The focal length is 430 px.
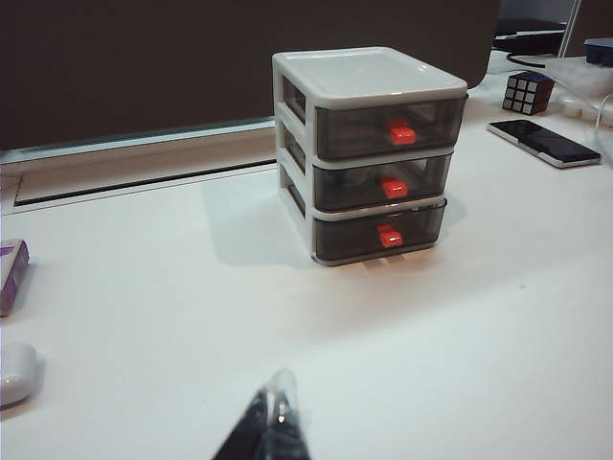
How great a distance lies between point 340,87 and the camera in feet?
1.11

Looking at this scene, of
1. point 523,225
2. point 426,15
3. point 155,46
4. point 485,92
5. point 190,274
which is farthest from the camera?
point 485,92

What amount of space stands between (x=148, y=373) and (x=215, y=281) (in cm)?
10.3

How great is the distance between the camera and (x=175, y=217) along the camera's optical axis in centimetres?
47.7

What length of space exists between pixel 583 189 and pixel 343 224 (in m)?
0.35

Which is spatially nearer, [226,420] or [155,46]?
[226,420]

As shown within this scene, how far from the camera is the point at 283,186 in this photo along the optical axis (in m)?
0.50

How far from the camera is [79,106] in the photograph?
58.3 cm

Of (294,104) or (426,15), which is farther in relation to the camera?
(426,15)

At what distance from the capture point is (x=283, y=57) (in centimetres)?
43.2

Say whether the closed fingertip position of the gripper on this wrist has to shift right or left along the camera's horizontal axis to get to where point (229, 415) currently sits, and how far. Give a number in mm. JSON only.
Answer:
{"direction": "left", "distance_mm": 44}

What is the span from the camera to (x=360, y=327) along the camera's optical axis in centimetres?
34.0

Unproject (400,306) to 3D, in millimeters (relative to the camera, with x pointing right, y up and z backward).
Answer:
(71, -62, -360)

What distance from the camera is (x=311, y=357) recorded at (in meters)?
0.31

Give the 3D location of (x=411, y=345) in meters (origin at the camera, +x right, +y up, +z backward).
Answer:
(0.072, -0.085, -0.325)

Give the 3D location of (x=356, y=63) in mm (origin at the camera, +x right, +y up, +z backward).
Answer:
(39, 156, -407)

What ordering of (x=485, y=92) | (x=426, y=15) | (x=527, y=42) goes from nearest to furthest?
1. (x=426, y=15)
2. (x=485, y=92)
3. (x=527, y=42)

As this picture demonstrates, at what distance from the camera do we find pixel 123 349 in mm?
319

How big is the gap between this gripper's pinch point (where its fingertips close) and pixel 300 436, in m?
0.19

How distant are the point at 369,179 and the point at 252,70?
375 mm

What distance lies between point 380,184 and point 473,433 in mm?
198

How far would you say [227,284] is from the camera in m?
0.38

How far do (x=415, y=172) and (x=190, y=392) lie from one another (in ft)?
0.81

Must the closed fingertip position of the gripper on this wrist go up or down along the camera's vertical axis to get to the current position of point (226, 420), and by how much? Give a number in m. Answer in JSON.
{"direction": "down", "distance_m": 0.080}

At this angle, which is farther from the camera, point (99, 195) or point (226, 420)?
point (99, 195)

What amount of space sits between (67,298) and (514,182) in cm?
50.9

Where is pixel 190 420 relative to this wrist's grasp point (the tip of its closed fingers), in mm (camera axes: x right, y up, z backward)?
(-68, -79, -176)
